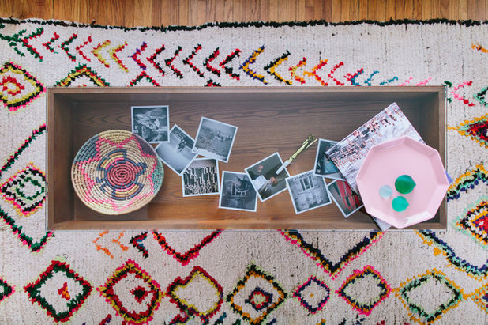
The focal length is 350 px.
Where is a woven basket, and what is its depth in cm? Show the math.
Position in the image: (116, 172)
Edge pixels: (71, 175), (163, 170)
Span in the image = sqrt((163 - 71)^2 + (175 - 170)^2) = 92 px
True span ≈ 29.1 cm
Depth = focal length * true span / span in the image = 350 * 29.1 / 92 = 110.7 cm
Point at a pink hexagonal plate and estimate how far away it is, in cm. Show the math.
Position in the image: (398, 166)
Edge pixels: (359, 168), (444, 193)
Span in the image = sqrt((444 - 359)^2 + (193 - 168)^2) = 89 px
True span ≈ 25.0 cm
Depth = focal length * true span / span in the image = 350 * 25.0 / 89 = 98.3 cm
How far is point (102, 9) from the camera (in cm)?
133.3
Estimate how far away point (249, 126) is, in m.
1.110
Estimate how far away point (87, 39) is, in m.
1.318
